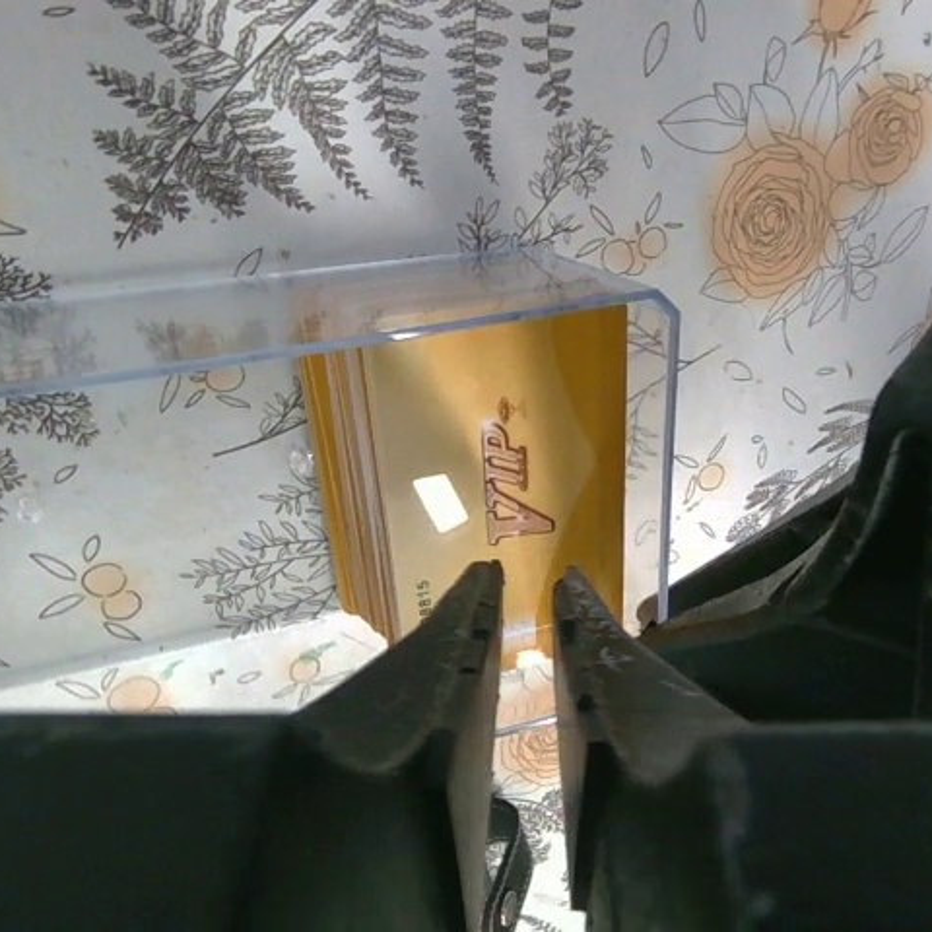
(1) Quick check: fingertips to the credit cards at [486, 466], along the approach axis, how far (m)? Digits only.
Solution: 0.031
